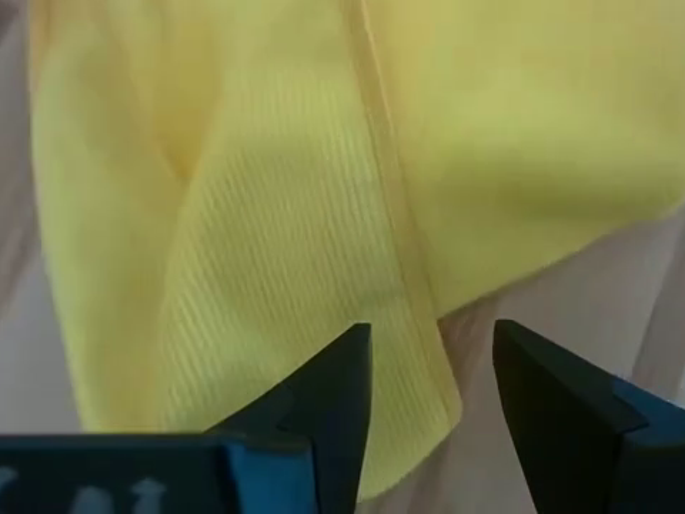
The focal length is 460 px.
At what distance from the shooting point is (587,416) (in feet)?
0.202

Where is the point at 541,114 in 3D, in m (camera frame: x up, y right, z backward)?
(0.037, 0.052, -0.116)

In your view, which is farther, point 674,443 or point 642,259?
point 642,259

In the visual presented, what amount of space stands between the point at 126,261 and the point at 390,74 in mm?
90

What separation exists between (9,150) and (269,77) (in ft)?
0.297

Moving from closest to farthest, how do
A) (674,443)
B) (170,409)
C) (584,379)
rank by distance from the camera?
(674,443) < (584,379) < (170,409)

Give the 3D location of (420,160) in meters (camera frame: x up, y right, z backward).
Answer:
(0.026, 0.021, -0.122)

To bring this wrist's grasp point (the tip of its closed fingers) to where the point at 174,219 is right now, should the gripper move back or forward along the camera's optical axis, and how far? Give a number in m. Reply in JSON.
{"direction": "forward", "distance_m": 0.028}

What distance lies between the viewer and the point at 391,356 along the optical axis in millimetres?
120

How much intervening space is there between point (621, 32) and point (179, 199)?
128 mm

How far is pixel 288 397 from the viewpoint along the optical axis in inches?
2.74

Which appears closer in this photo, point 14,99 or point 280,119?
point 280,119

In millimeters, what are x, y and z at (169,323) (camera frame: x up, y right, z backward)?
(-16, -42, -118)

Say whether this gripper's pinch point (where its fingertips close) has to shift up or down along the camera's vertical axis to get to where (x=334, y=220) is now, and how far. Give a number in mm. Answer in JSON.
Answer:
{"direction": "up", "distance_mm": 29}

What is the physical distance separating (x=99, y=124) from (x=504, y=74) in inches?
4.58

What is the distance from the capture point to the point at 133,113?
0.142m

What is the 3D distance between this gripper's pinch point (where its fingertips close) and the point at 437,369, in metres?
0.017

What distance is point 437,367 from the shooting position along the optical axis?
4.79 inches

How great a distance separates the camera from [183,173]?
5.41 inches

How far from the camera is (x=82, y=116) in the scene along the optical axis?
14.2 cm

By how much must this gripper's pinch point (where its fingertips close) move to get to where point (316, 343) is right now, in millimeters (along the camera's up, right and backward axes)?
(-2, -28, -12)

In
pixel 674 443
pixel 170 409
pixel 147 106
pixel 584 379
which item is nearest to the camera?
pixel 674 443

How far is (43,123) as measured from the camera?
14.2 cm

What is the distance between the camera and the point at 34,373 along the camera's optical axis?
142mm

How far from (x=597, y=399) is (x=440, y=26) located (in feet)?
0.353

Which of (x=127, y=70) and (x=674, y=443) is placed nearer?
(x=674, y=443)

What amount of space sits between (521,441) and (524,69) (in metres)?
0.094
